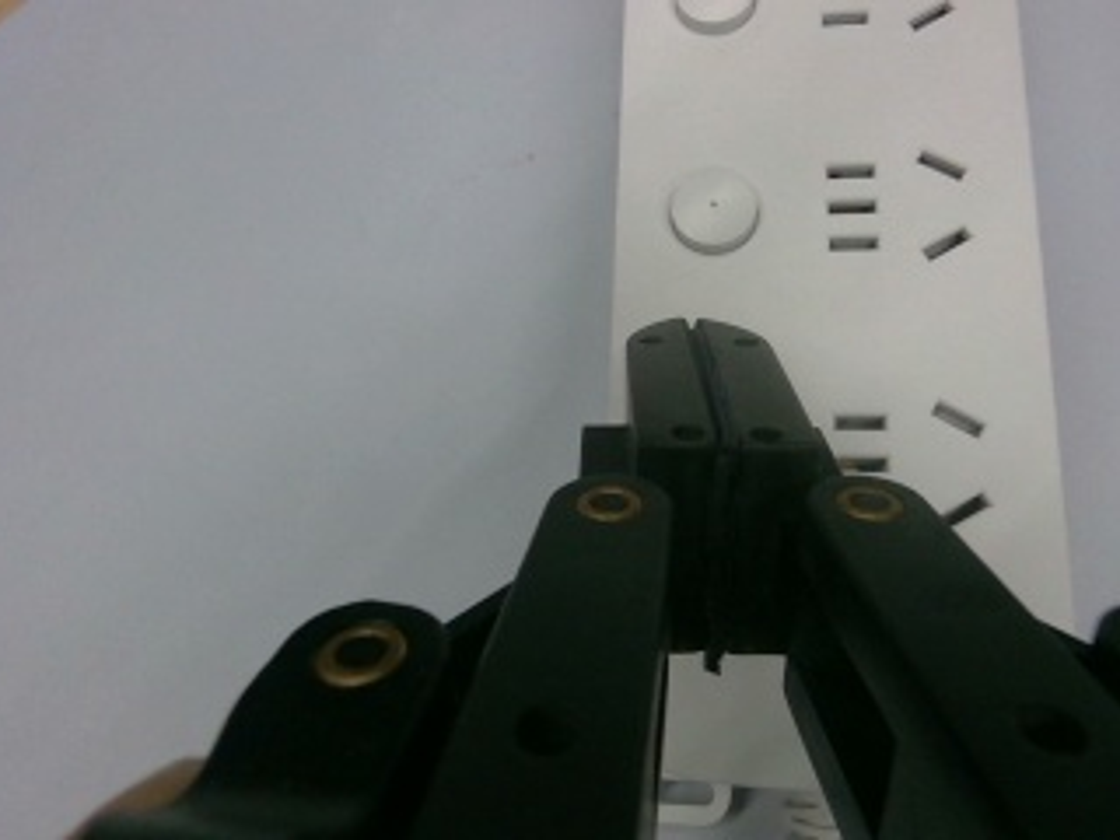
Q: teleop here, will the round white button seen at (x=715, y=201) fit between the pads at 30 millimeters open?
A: Yes
